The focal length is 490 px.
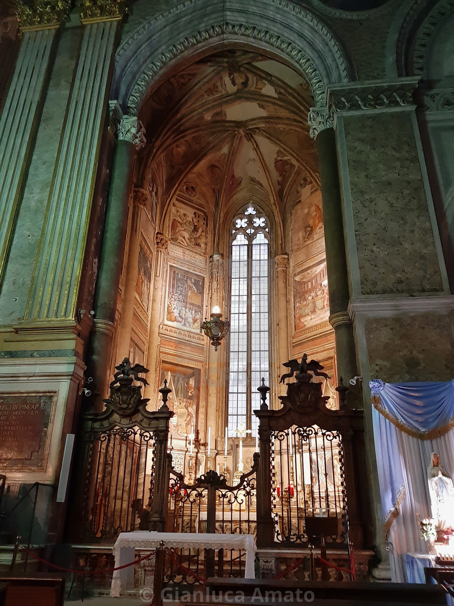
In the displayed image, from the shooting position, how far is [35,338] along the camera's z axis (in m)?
8.80

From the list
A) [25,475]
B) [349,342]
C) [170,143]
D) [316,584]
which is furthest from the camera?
[170,143]

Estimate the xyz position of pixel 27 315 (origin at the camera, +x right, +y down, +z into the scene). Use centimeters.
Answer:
(-373, 23, 912)

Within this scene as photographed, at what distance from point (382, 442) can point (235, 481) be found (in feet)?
27.4

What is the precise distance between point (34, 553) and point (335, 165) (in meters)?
9.30

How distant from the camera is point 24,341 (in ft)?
29.0

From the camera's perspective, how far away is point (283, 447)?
15336 mm

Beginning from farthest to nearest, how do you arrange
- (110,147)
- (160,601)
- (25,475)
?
1. (110,147)
2. (25,475)
3. (160,601)

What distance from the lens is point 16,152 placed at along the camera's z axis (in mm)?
10867

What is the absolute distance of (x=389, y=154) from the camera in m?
10.3

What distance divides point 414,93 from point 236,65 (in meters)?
6.29

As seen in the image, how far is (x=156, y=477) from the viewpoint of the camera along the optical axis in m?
8.19

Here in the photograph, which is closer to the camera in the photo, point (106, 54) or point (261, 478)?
point (261, 478)

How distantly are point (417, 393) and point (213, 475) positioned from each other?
3.58 metres

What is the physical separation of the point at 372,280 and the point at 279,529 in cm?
665

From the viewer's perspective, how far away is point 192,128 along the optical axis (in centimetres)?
1738

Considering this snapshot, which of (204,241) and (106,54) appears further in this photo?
(204,241)

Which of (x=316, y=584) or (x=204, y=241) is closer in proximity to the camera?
(x=316, y=584)

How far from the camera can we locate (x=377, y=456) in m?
7.60

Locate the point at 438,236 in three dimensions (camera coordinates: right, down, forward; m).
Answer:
(4.01, -1.25, 9.28)

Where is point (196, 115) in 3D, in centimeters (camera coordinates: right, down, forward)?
(-105, -642, 1672)

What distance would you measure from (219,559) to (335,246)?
247 inches

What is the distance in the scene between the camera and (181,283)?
18.2 metres
